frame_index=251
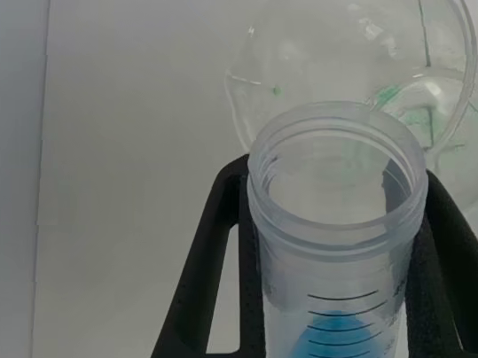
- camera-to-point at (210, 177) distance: 0.346 metres
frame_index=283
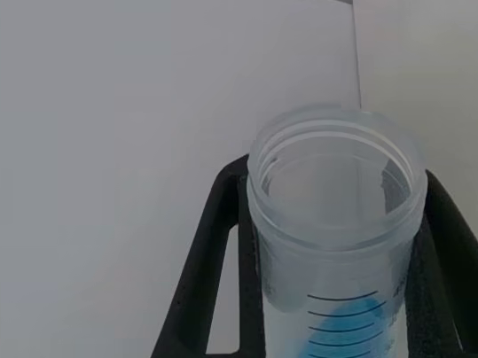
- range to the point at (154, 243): 0.319 metres
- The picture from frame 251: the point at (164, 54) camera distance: 0.375 metres
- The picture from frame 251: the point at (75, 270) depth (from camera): 0.402 metres
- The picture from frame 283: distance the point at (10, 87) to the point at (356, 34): 0.239 metres
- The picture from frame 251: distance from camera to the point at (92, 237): 0.393 metres
